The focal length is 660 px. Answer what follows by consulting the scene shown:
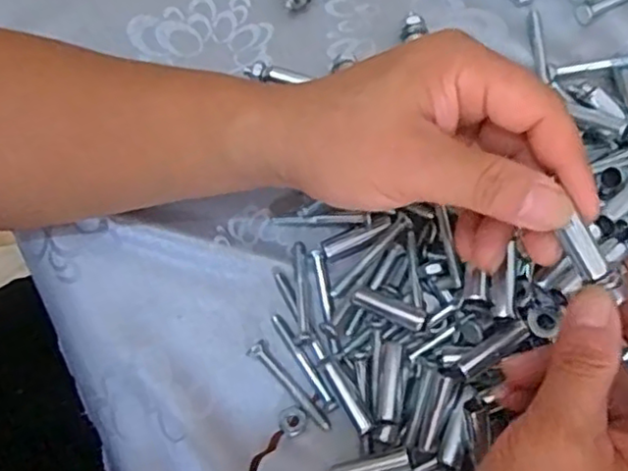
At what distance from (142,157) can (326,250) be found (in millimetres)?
111

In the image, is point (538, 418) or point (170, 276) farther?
point (170, 276)

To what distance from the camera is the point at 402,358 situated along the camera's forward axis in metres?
0.336

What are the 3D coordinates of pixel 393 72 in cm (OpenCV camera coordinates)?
(3.1, -6.3, 25.5)

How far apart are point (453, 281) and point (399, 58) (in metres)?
0.126

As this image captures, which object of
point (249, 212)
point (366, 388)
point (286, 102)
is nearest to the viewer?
point (286, 102)

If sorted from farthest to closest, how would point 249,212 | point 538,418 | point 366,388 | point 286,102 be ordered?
point 249,212 > point 366,388 > point 286,102 > point 538,418

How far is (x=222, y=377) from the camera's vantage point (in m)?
0.341

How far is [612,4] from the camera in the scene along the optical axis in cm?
39.3

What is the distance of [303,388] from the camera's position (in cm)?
34.0

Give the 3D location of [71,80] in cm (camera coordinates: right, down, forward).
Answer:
(-11.0, -7.0, 30.0)

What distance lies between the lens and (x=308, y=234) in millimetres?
361

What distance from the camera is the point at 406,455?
31.5cm

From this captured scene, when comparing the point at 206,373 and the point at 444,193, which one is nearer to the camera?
the point at 444,193

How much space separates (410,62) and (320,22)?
15.6cm

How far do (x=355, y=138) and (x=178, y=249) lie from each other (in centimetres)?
14.2

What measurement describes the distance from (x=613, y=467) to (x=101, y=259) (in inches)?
10.27

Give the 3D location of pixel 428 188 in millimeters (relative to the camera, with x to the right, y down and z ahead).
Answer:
(44, -18, 254)

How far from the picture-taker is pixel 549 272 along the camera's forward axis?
310 mm

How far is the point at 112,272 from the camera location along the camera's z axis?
35.3 cm

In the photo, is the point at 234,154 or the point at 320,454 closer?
the point at 234,154

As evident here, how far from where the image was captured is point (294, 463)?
330 mm

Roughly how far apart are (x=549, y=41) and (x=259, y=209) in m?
0.198
